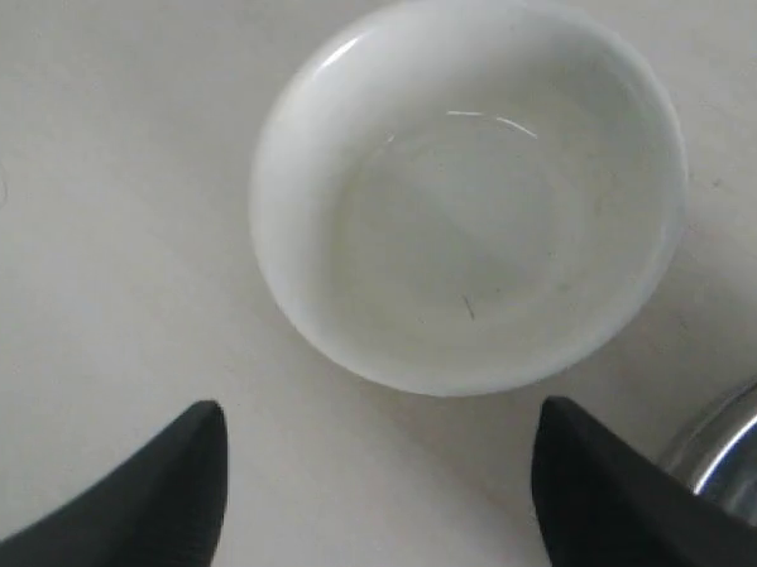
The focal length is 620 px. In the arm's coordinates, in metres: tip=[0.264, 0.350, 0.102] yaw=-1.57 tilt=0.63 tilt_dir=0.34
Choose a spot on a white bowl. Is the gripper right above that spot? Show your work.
White bowl: at (469, 190)
Where the gripper would land: (444, 438)
Offset right in the image ≈ 0.011 m
Offset up in the image ≈ 0.092 m
Image right, in the arm's axes = (cos(yaw), sin(yaw)) = (cos(-1.57), sin(-1.57)) = (0.001, -1.000)
Image up, in the arm's axes = (-sin(yaw), cos(yaw)) = (1.000, 0.001)
Move = offset right × image right + offset up × image up = 0.011 × (0.001, -1.000) + 0.092 × (1.000, 0.001) = (0.092, -0.011) m
Goal = tip + move = (0.264, 0.350) + (0.092, -0.011) = (0.356, 0.339) m
Distance to move = √(0.092² + (-0.011)²) = 0.093 m
Lined up (within 0.02 m)? 0.093 ≥ 0.02, so no
